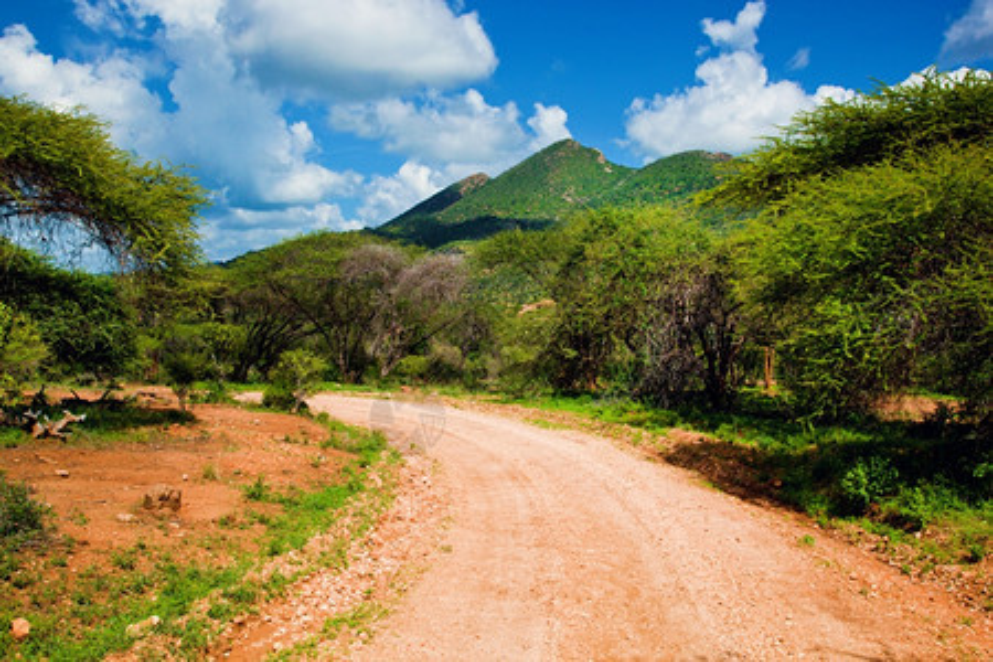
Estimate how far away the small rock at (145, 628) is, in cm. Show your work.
Edge pixels: (126, 634), (161, 619)
Actual size ≈ 34.3 cm
Size in the image = √((161 - 126)² + (634 - 619)²) = 38 px
Focal length ≈ 530 px
Depth = focal length × actual size / size in the image = 530 × 34.3 / 38 = 478.4 cm
